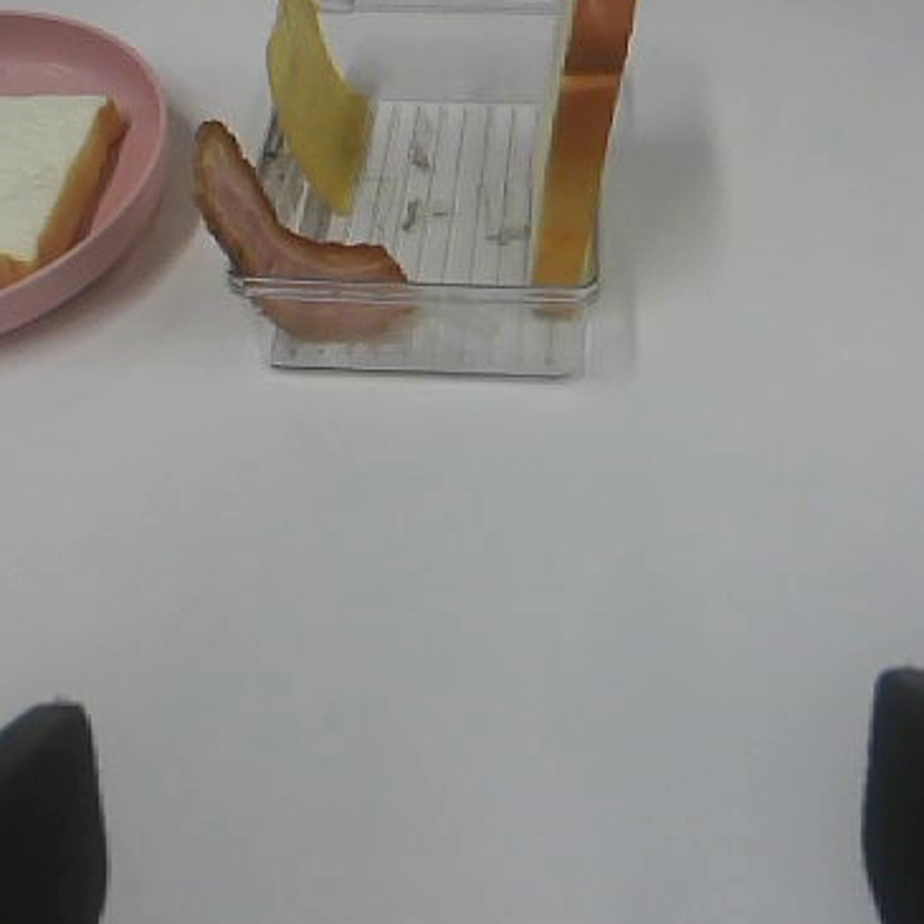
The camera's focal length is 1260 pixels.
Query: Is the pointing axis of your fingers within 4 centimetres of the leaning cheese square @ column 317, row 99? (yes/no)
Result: no
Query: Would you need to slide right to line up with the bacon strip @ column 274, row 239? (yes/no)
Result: no
